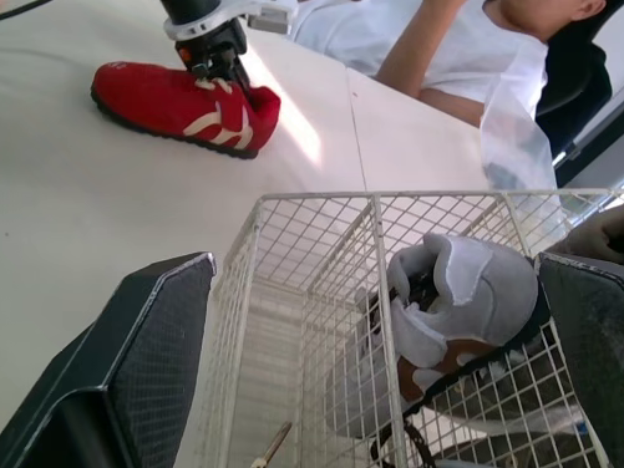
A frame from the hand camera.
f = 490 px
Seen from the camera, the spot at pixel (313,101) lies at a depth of 60.6 cm.
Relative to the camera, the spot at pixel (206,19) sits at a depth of 40.8 cm.
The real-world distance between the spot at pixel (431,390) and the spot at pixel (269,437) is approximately 12.2 cm.
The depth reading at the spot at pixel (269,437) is 31.3 cm.
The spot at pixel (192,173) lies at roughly 43.8 cm from the camera.
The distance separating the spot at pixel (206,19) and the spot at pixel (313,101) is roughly 21.7 cm.
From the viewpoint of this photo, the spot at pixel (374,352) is 25.7 cm away.
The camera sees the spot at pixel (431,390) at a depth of 25.0 cm.
